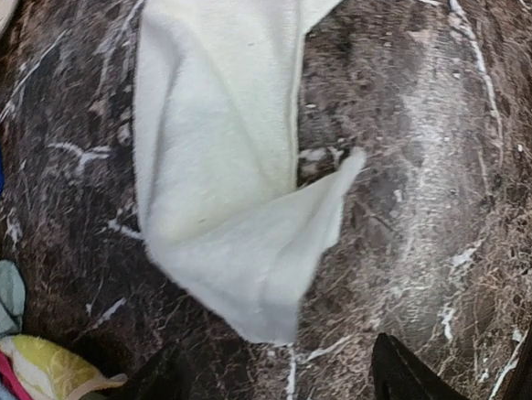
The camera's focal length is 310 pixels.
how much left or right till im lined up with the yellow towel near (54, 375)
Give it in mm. Estimate: 172 mm left.
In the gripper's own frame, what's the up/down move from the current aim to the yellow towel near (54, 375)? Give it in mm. 113 mm down in the tool frame.
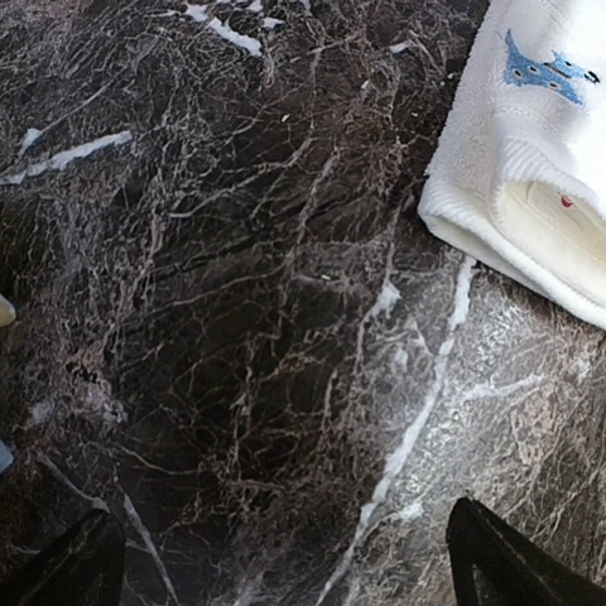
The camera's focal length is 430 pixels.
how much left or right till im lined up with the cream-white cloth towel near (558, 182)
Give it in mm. Estimate: 71 mm right.
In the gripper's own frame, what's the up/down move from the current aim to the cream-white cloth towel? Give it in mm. 78 mm up in the tool frame.
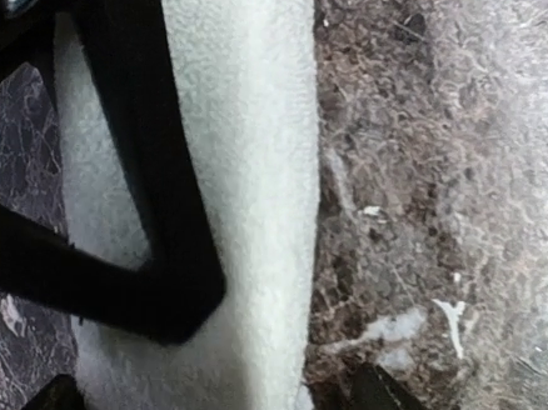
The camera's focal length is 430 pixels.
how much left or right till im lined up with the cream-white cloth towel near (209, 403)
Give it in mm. Estimate: 3 mm left.
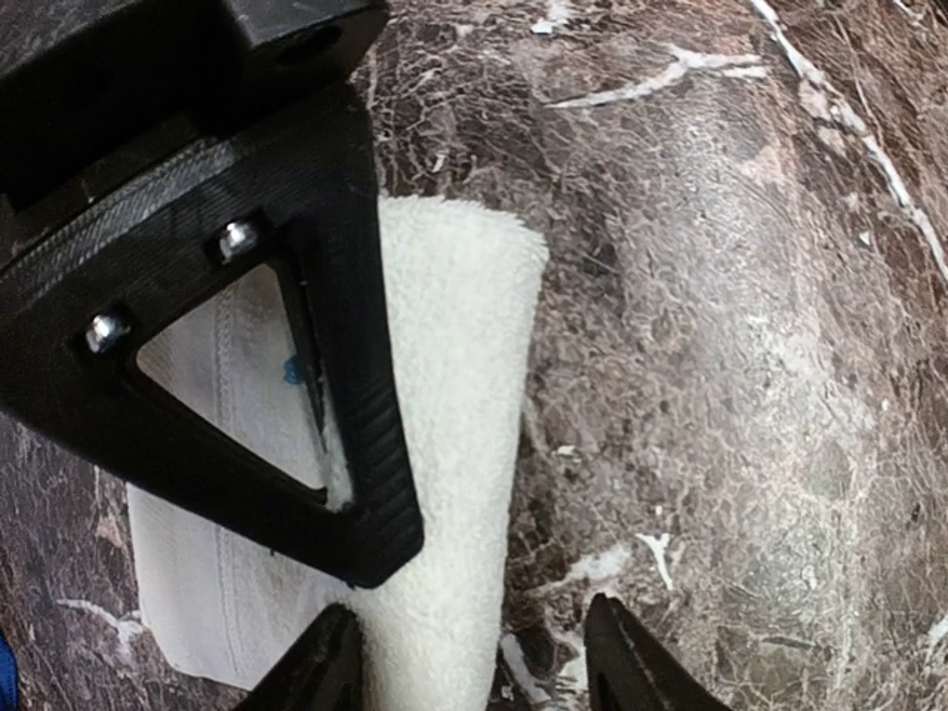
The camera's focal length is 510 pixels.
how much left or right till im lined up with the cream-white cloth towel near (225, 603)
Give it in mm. Estimate: 75 mm left.
